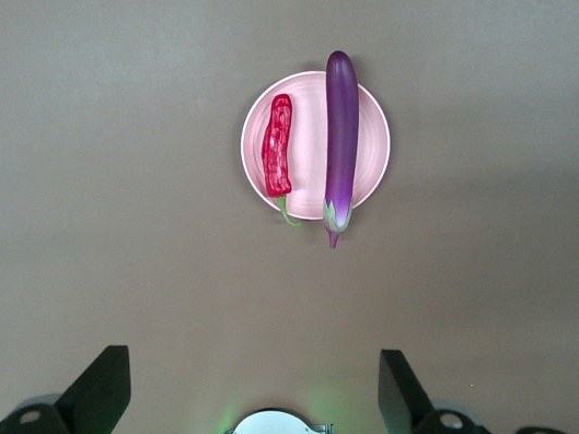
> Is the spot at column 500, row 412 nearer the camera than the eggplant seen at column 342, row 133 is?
no
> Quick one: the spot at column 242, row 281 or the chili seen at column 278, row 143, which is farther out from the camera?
the spot at column 242, row 281
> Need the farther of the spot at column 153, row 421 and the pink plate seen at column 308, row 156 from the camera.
the spot at column 153, row 421
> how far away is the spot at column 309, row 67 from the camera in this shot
56.0 centimeters
